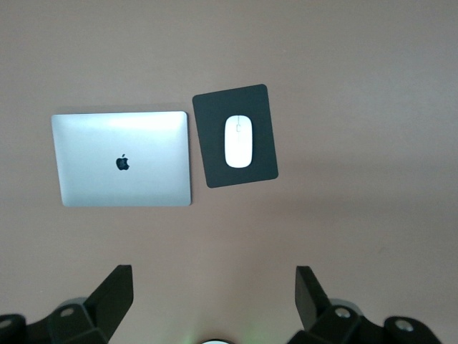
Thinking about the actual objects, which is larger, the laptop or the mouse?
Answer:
the laptop
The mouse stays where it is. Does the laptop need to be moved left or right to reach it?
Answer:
right
